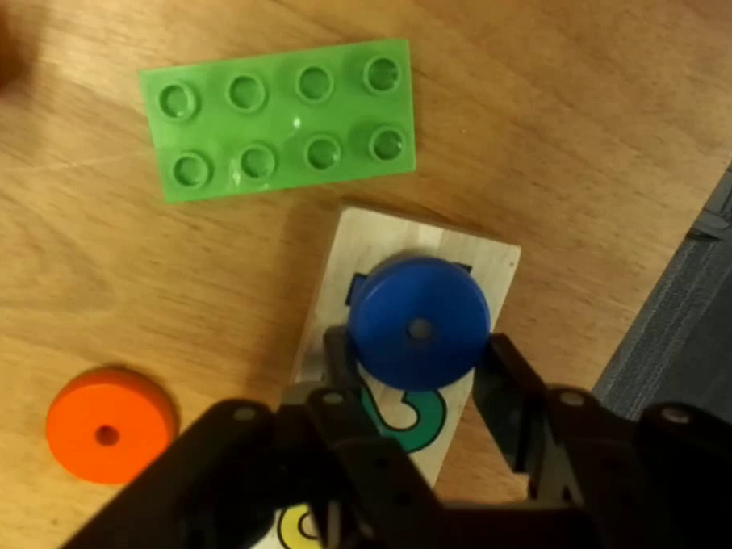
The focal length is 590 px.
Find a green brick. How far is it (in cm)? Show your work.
Position in the image: (273, 122)
Opposite edges: (152, 137), (412, 104)
Apparent size = sqrt((412 - 152)**2 + (137 - 104)**2) = 262 px
Real size ~ 6.4 cm
Depth = focal length * real size / apparent size = 590 * 6.4 / 262 = 14.4 cm
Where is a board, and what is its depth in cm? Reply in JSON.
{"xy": [414, 414], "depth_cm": 17.4}
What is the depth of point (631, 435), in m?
0.120
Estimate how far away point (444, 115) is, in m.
0.166
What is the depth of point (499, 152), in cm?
17.1
